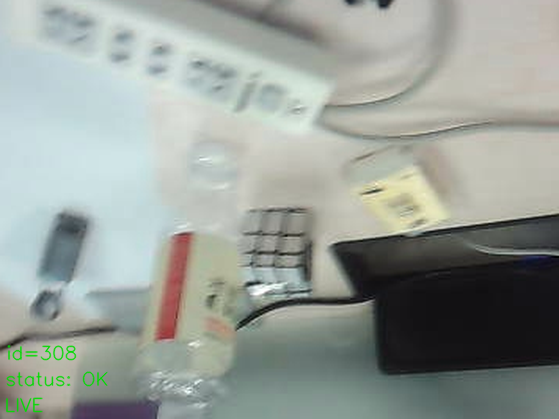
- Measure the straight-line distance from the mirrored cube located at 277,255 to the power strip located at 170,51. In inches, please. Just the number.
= 8.8
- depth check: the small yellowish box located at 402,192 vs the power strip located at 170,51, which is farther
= small yellowish box
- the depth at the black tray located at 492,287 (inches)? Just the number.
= 27.6
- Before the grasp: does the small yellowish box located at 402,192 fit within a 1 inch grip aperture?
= no
